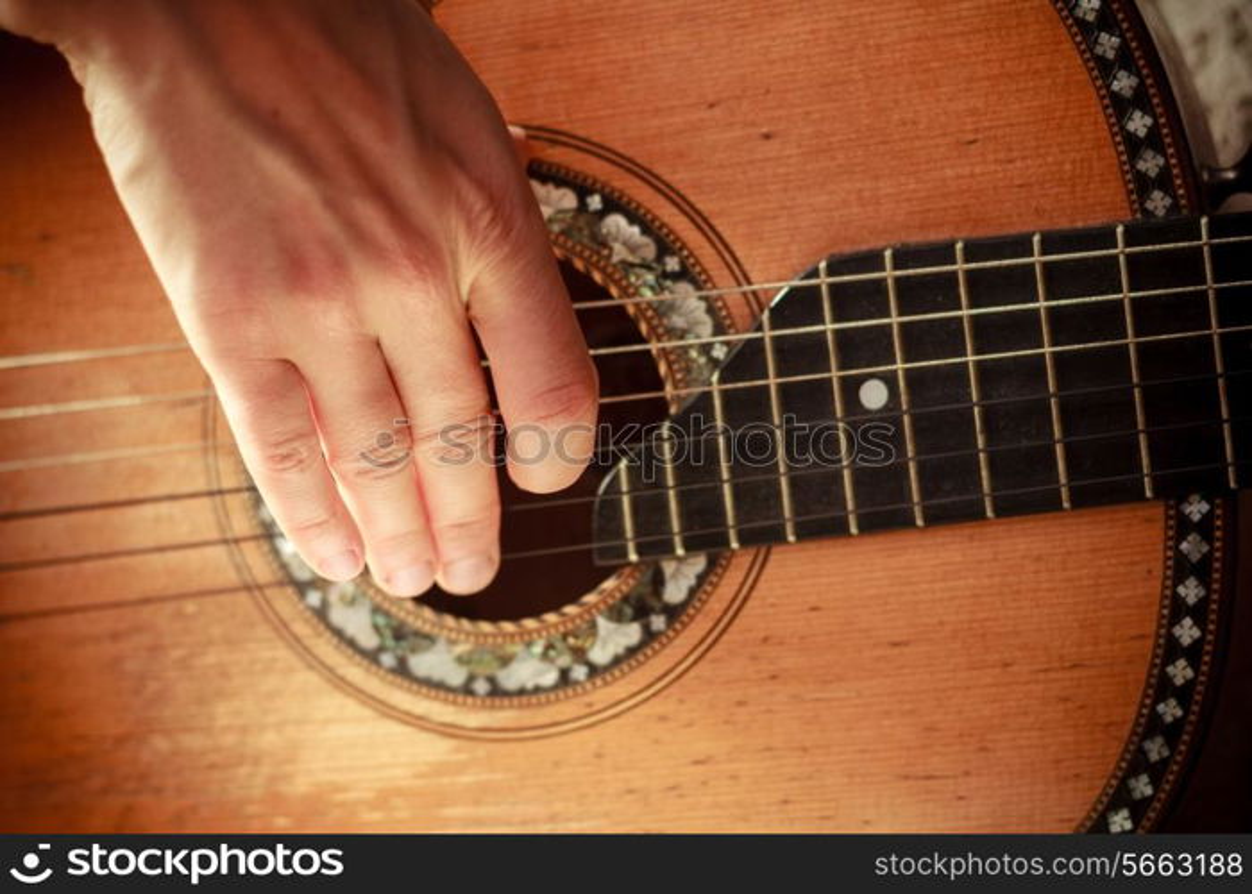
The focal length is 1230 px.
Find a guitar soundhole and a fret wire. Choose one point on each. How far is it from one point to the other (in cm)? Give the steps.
Guitar soundhole: pixel (569, 505), depth ≈ 26.2 cm
Fret wire: pixel (973, 388), depth ≈ 24.2 cm
Gap in the image plane ≈ 8.4 cm
Depth gap = 26.2 - 24.2 = 2.0 cm
Distance = √(gap in the image plane² + depth gap²) = √(8.4² + 2.0²) = 8.6 cm
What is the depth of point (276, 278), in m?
0.201
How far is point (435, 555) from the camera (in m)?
0.237
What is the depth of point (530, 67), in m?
0.255
